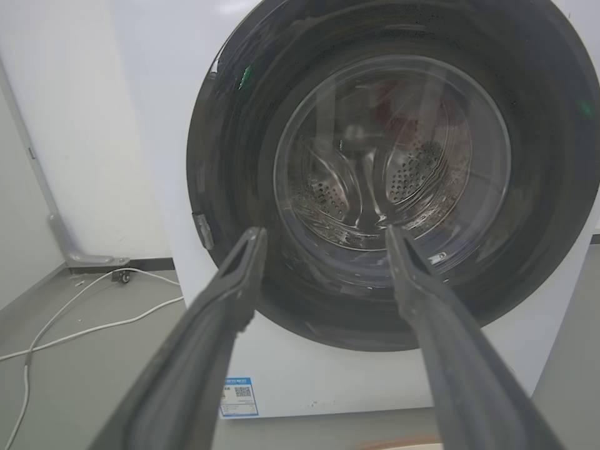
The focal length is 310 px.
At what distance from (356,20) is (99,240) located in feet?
3.929

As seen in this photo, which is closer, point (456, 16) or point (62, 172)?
point (456, 16)

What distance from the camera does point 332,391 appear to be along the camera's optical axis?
1.842 feet

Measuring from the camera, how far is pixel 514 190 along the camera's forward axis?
0.360m

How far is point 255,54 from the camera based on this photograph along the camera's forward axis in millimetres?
305

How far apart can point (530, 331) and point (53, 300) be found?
1.361m

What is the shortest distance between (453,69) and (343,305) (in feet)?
1.087

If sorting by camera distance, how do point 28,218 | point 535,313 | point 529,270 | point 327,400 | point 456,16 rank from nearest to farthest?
point 456,16 < point 529,270 < point 535,313 < point 327,400 < point 28,218

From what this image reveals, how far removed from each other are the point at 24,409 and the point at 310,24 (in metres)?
0.982

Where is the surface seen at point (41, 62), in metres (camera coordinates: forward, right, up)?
(0.913, -0.746, 0.470)

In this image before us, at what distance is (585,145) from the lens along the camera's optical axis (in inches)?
12.11

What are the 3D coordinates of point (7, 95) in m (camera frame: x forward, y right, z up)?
(0.947, -0.871, 0.384)

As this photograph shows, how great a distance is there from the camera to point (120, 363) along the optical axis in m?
0.826

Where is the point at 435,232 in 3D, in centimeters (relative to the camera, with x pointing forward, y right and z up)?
(45.7, 20.9, -1.3)

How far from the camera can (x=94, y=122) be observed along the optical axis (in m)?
0.983

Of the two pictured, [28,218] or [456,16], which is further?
[28,218]

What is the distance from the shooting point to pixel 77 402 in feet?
2.402

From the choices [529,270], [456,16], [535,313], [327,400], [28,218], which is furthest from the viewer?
[28,218]

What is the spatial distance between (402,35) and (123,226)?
3.694 ft

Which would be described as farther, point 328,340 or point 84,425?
point 84,425

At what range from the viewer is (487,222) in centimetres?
40.4

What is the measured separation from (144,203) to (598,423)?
132.3cm

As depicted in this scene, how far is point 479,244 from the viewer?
16.07 inches
